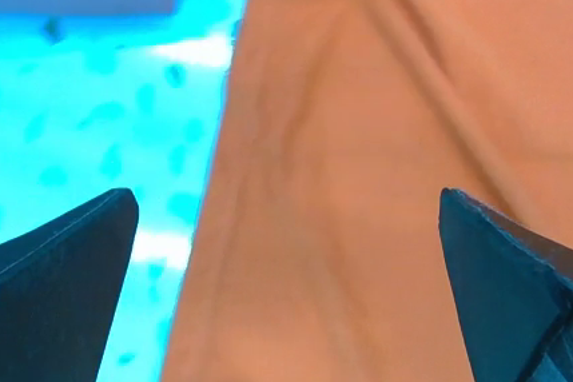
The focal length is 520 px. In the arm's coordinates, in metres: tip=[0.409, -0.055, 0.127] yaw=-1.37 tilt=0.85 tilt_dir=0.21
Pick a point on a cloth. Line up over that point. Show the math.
Cloth: pixel (490, 10)
Going straight down, the gripper lands at: (296, 164)
Error right in the image ≈ 0.096 m
Error up in the image ≈ 0.077 m
Image right, in the arm's axes = (cos(yaw), sin(yaw)) = (cos(-1.37), sin(-1.37)) = (0.199, -0.980)
Image up, in the arm's axes = (-sin(yaw), cos(yaw)) = (0.980, 0.199)
Move = error right × image right + error up × image up = 0.096 × (0.199, -0.980) + 0.077 × (0.980, 0.199) = (0.095, -0.079) m
Target = tip + move = (0.409, -0.055) + (0.095, -0.079) = (0.504, -0.134) m
Distance to move = √(0.095² + (-0.079)²) = 0.124 m
Already lined up (within 0.02 m)? 0.124 ≥ 0.02, so no
